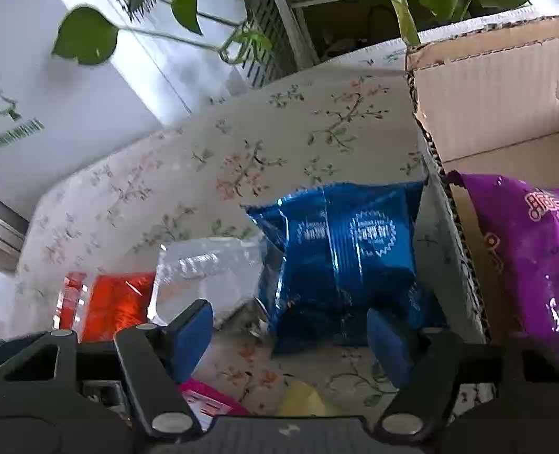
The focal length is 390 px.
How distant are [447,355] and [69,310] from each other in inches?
9.36

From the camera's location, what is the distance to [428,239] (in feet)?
0.66

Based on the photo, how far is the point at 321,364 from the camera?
0.19 m

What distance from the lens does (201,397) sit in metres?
0.19

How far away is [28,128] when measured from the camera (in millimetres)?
374

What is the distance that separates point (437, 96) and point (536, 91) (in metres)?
0.07

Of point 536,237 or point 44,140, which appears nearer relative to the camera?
point 536,237

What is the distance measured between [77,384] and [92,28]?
223 mm

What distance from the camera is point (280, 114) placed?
299mm

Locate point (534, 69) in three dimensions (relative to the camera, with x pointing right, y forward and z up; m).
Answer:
(0.129, 0.155, 0.080)

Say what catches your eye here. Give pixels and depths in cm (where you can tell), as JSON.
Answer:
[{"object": "cardboard box", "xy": [536, 92], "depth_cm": 16.5}, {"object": "blue packet", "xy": [346, 264]}]

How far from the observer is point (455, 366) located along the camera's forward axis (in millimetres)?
73

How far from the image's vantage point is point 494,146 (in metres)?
0.19

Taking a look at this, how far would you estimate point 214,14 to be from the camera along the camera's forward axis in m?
0.41

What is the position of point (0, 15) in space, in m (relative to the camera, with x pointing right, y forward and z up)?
(-0.238, 0.230, 0.177)

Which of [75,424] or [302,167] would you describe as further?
[302,167]

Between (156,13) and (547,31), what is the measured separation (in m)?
0.33

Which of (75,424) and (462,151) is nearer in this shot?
(75,424)
